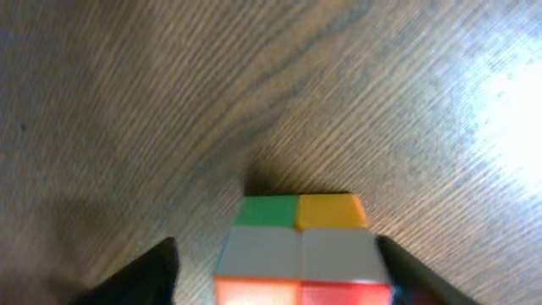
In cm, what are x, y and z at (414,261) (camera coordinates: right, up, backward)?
(4.0, -3.0, -7.4)

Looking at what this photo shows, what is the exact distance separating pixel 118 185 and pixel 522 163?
0.566 ft

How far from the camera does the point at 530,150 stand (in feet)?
0.338

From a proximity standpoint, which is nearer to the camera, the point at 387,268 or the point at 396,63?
the point at 387,268

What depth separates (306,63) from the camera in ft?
0.337

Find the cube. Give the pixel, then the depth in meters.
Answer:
(301, 249), 0.085 meters

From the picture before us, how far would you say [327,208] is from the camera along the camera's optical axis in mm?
106

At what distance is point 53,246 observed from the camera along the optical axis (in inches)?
5.91

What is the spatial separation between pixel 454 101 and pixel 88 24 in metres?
0.144

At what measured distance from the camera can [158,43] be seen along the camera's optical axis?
0.107 m

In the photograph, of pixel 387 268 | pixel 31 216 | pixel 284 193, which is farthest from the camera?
pixel 31 216

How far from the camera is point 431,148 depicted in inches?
4.24

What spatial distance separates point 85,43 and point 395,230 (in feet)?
0.501

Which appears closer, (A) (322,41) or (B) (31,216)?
(A) (322,41)

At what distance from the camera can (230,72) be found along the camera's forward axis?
0.352ft

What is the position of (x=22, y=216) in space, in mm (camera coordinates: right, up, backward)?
(-131, -35, -145)

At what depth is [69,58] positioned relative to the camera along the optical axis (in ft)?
0.372

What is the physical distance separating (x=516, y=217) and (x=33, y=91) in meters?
0.213
